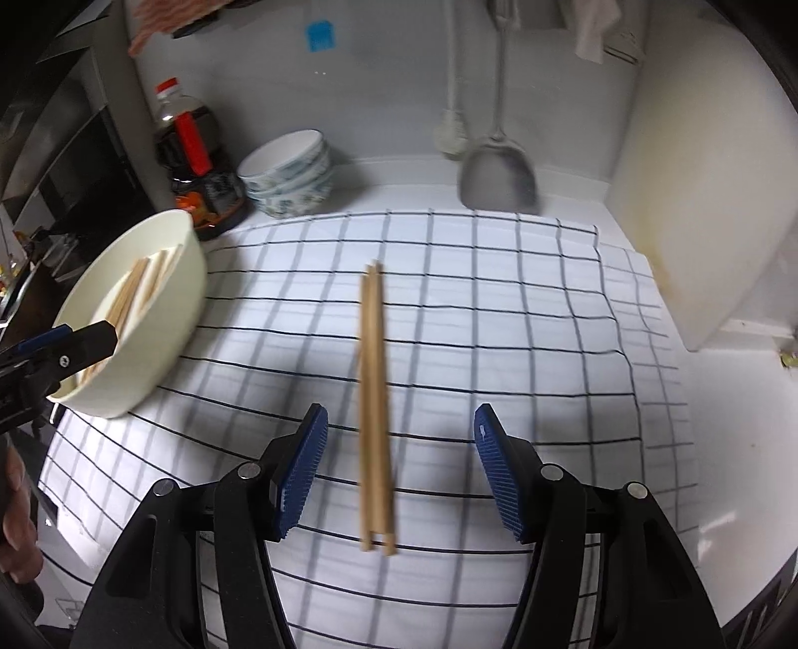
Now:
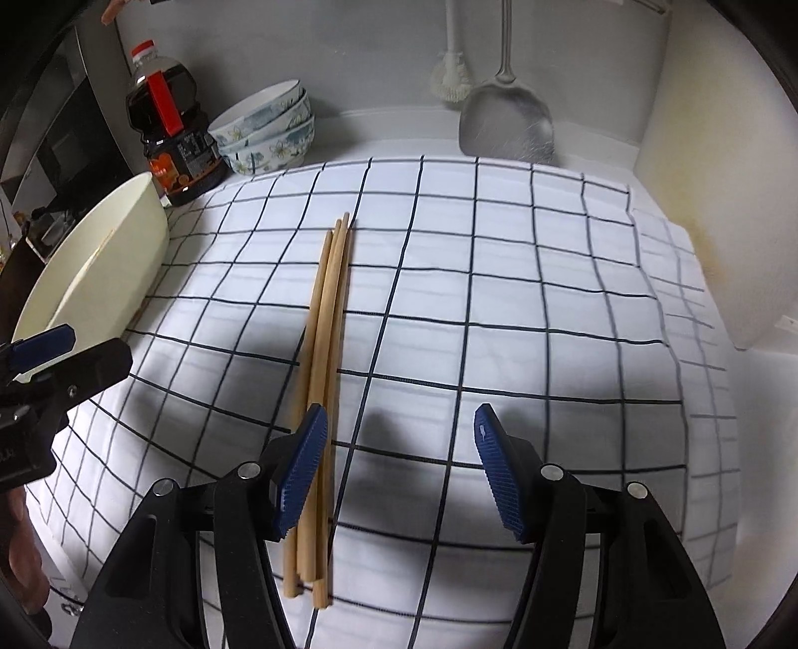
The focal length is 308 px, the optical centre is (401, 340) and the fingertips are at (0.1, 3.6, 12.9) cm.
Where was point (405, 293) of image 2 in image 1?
[427, 326]
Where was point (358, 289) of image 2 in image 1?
[392, 323]
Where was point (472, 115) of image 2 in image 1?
[470, 171]
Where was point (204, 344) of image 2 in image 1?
[267, 368]
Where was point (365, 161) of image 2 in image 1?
[384, 213]
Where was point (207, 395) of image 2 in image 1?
[274, 408]
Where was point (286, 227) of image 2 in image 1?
[321, 270]
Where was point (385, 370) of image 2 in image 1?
[419, 382]
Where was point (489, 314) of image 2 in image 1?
[489, 339]
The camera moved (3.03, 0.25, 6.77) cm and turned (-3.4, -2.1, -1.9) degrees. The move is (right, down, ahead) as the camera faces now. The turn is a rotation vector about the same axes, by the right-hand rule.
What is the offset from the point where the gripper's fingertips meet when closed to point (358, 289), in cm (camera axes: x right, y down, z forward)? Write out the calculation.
Match in image 1: (392, 323)
Lens distortion: small
With the camera's turn undone = (392, 323) rotated by (3.4, 2.1, 1.9) degrees = (404, 304)
Disparity in x = 404 - 358 = 46 px
Pixels from centre = 404 - 401 = 3 px
Depth = (focal length * move right - pixels from centre * move ahead) / disparity = (308 * 3.03 - 3 * 6.77) / 46 = (933.24 - 20.31) / 46 = 912.93 / 46 = 19.8 cm
Right of the camera = (x - centre x) * depth / focal length = (358 - 401) * 19.8 / 308 = -2.8 cm
Down from the camera = (y - centre y) * depth / focal length = (289 - 340) * 19.8 / 308 = -3.3 cm
Offset = (right, down, depth) - fingertips = (-2.8, -3.3, 19.8) - (0.1, 3.6, 12.9) = (-2.9, -6.9, 6.9) cm
Would closing now pinch that exact spot? no
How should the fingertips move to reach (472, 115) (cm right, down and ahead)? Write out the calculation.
Match in image 1: (470, 171)
Lens distortion: too large to triangulate
Depth by eye ~ 21.7 cm
Right of the camera ~ 6.4 cm
Down from the camera ~ -20.3 cm
Offset = (right, down, depth) - fingertips = (6.4, -20.3, 21.7) - (0.1, 3.6, 12.9) = (6.3, -23.9, 8.8) cm
Would closing now pinch that exact spot? no
